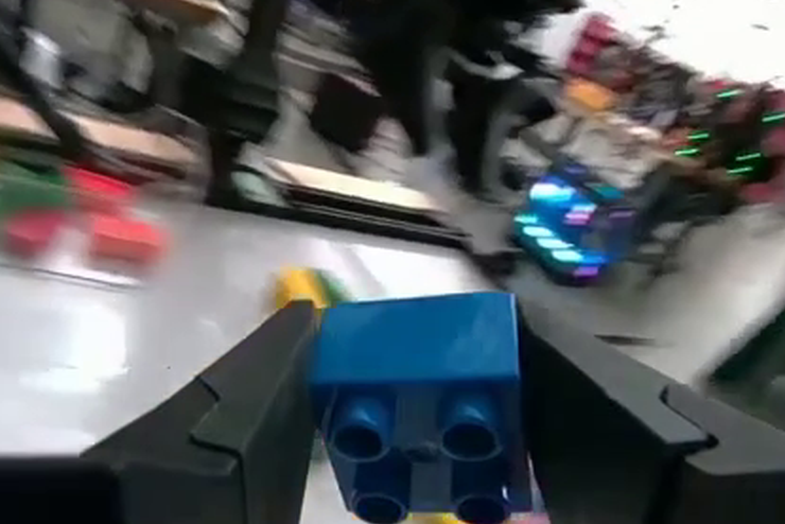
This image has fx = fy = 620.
Judging by the image, how wide do you think the small square blue block at pixel [417, 356] is? roughly 0.030 m
the depth at the small square blue block at pixel [417, 356]? 0.090 m, roughly.
